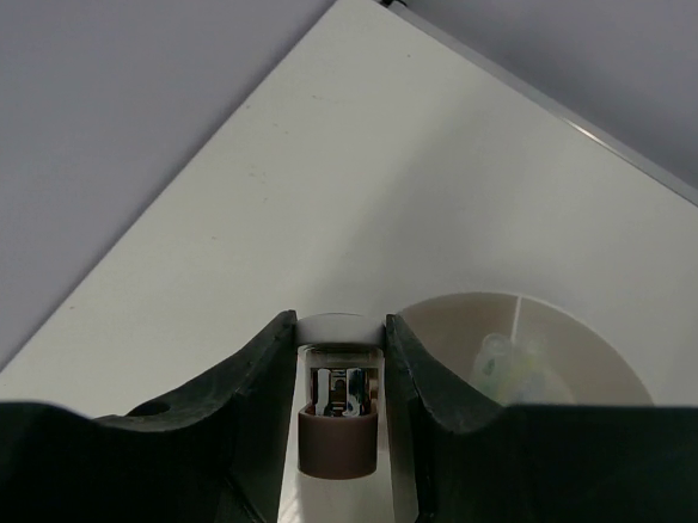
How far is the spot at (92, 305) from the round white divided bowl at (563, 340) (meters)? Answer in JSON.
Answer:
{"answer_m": 0.272}
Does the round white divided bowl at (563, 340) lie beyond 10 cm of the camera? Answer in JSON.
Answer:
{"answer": true}
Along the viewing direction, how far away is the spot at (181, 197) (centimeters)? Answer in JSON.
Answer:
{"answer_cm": 31.2}
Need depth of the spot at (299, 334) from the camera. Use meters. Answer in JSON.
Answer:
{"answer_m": 0.136}
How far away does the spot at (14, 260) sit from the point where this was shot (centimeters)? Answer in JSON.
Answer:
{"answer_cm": 24.9}
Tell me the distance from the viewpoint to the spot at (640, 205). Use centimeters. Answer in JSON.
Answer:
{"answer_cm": 30.1}
